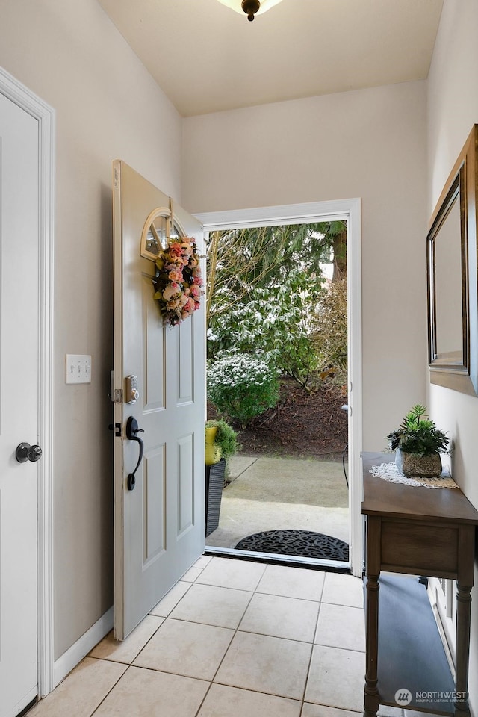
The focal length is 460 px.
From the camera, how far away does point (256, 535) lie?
334 cm

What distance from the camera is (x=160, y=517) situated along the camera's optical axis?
2305 mm

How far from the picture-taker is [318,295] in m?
5.82

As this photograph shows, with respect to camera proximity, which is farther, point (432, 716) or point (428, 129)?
point (428, 129)

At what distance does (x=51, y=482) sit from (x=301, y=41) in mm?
2368

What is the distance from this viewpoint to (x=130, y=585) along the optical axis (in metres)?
1.99

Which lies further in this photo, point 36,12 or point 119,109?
point 119,109

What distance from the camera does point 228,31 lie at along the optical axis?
2.22 m

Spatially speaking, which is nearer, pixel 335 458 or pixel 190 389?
pixel 190 389

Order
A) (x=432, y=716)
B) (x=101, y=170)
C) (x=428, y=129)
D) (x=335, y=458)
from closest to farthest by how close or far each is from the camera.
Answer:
(x=432, y=716) → (x=101, y=170) → (x=428, y=129) → (x=335, y=458)

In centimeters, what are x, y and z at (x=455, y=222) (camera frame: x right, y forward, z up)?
(79, 166, 50)

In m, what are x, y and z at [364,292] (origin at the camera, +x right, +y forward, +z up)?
(0.73, 2.64, 0.38)

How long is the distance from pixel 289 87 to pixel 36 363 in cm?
216

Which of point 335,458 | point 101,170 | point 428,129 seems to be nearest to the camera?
point 101,170

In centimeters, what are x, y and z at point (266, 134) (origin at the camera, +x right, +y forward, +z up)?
(17, 284, 139)

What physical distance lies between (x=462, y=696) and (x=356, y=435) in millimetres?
1412

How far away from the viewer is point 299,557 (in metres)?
2.86

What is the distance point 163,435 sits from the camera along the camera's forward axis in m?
2.35

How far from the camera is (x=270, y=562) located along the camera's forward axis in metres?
2.77

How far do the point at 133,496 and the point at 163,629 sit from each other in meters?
0.63

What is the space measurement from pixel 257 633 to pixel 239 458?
4.03 metres

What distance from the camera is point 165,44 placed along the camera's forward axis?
2322mm

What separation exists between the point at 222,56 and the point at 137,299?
55.5 inches
